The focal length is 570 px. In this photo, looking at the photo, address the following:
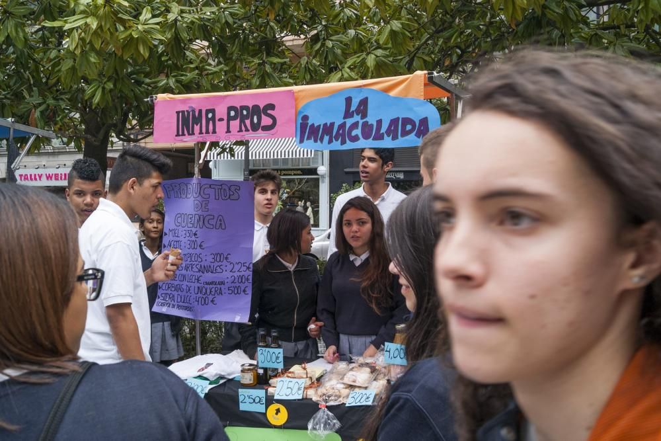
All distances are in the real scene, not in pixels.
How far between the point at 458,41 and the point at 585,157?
18.8ft

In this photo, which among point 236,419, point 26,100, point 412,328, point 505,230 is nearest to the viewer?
point 505,230

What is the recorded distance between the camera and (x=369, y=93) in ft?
12.8

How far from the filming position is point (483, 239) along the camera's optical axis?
2.46 feet

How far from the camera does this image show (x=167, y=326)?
4.83m

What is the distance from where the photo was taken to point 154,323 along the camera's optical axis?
4.77m

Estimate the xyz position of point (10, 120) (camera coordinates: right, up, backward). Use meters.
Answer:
(-3.25, 1.02, -5.83)

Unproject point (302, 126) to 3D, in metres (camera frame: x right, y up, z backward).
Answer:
(-0.20, 0.68, -4.14)

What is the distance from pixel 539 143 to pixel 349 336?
3549mm

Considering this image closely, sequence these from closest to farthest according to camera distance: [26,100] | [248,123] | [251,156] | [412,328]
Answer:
[412,328] → [248,123] → [26,100] → [251,156]

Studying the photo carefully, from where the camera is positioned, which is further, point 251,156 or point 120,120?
point 251,156

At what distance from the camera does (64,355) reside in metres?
1.40

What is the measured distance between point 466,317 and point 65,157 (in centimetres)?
2241

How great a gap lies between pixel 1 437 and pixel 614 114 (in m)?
1.32

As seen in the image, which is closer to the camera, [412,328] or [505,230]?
[505,230]

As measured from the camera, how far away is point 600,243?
2.36ft

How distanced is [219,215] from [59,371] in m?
3.35

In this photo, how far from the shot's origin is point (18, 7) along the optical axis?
20.0 feet

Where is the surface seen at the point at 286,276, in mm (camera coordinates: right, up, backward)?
(-338, -427, -4414)

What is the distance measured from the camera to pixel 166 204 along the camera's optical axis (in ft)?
15.7

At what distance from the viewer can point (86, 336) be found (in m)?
3.03

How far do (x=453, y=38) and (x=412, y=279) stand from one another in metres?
4.63

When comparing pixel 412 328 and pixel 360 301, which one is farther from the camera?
pixel 360 301
